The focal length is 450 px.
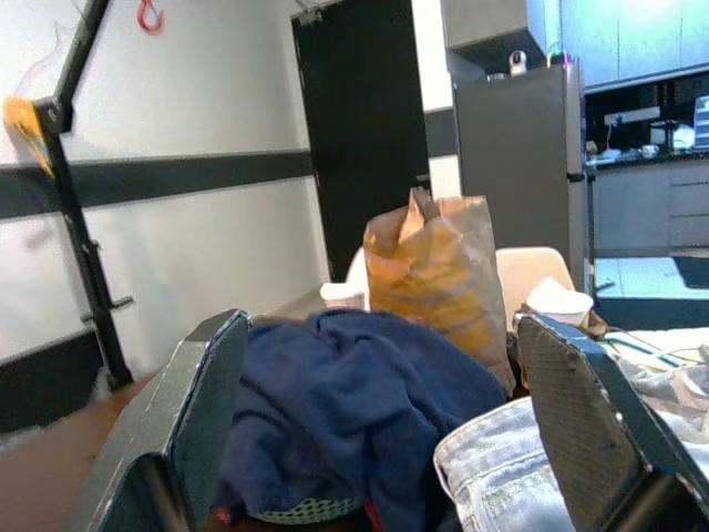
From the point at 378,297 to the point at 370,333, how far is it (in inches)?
8.20

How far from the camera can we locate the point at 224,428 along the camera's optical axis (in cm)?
8.7

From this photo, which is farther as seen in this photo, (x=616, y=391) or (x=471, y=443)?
(x=471, y=443)

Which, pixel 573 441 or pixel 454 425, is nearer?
pixel 573 441

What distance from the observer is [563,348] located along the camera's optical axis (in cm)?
9.0

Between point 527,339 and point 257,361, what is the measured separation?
0.324 m

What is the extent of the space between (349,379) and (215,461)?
27.1cm

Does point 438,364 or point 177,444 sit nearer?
point 177,444

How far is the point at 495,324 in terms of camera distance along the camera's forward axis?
59.9cm

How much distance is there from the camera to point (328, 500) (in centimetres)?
35.7

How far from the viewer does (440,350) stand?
1.456 feet

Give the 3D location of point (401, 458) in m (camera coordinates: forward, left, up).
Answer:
(0.337, -0.034, -0.146)

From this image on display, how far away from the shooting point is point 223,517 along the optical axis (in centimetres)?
39.5

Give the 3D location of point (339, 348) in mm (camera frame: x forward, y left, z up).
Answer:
(398, 15, -75)

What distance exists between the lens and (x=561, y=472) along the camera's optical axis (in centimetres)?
8.8

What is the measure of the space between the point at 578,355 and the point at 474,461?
238 millimetres

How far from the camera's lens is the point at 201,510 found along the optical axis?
76 mm

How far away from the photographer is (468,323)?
23.25 inches

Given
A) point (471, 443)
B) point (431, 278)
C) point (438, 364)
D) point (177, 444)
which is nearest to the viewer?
point (177, 444)

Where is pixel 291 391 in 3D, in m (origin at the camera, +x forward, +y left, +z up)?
(0.342, 0.049, -0.097)

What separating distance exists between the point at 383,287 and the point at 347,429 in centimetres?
29.1

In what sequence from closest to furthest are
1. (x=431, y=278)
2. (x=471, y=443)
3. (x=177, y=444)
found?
(x=177, y=444), (x=471, y=443), (x=431, y=278)

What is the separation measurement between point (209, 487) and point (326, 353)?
311 mm
